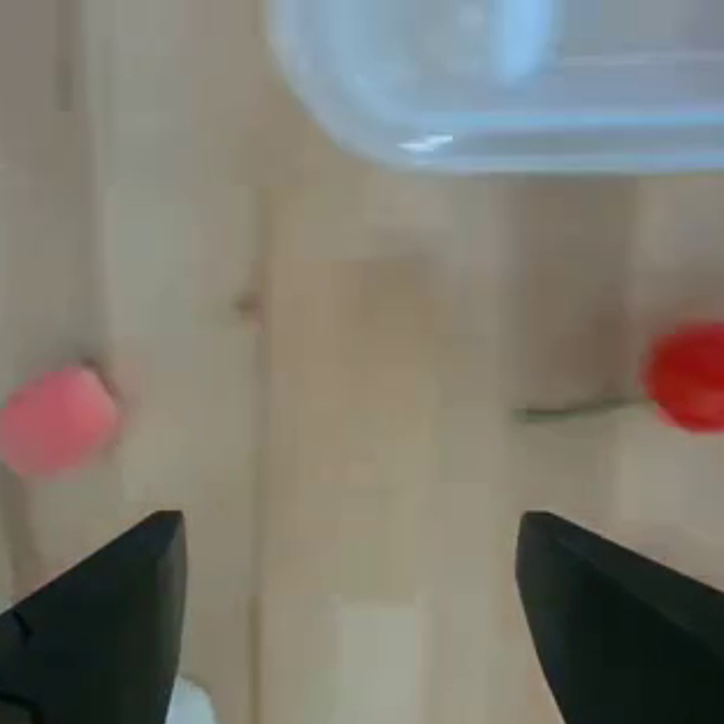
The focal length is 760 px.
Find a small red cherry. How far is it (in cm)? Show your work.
Location: (713, 379)
Edges: (714, 321), (714, 432)
Size in the image = 432 - 321 = 111 px
True size ≈ 2.5 cm
Distance from the camera = focal length * true size / size in the image = 760 * 2.5 / 111 = 17.1 cm
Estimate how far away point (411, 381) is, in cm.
19.2
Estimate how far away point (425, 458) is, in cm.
19.6
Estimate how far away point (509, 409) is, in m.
0.19
